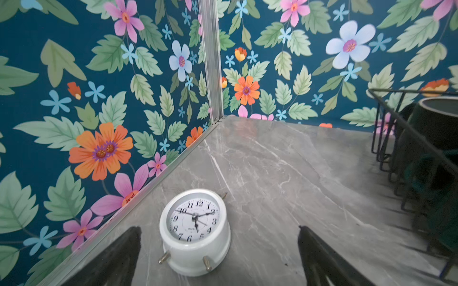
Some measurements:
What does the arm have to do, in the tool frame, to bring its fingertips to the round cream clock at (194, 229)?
Left by 2.7 centimetres, down by 7.6 centimetres, forward by 6.2 centimetres
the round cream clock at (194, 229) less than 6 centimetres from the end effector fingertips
No
